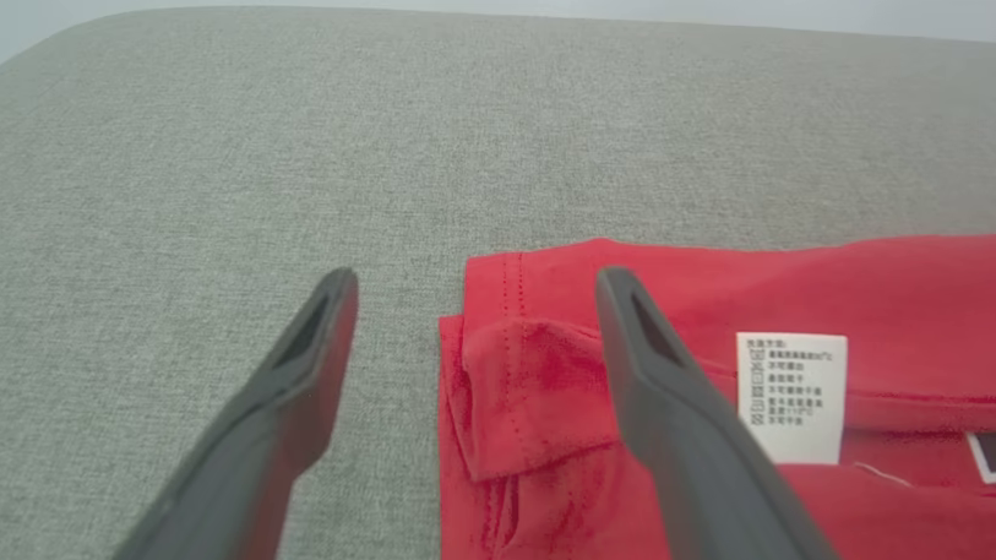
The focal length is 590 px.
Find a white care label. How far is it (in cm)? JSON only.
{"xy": [788, 362], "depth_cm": 14.8}
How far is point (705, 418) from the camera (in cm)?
7.6
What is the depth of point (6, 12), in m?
0.598
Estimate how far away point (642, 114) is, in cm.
28.0
